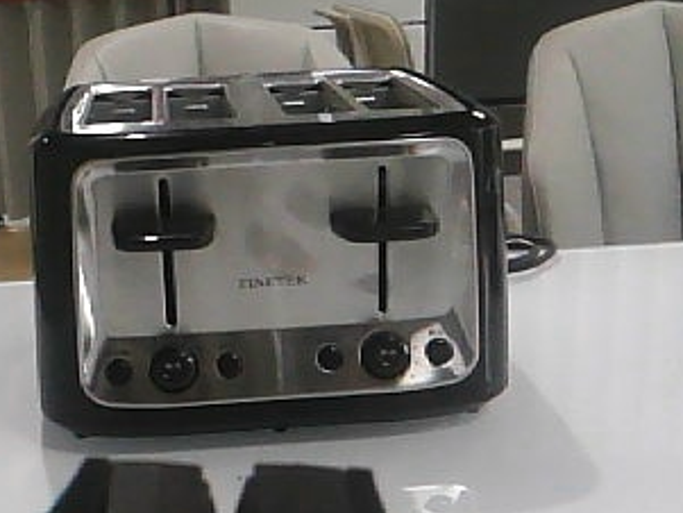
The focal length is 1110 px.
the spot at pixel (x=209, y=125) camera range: 23 in
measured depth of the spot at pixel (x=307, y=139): 23 in
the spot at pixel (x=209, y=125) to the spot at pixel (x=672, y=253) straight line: 21 in
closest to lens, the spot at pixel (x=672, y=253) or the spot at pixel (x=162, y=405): The spot at pixel (x=162, y=405)
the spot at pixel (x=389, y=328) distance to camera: 24 in
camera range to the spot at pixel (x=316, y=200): 23 in
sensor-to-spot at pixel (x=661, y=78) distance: 59 in
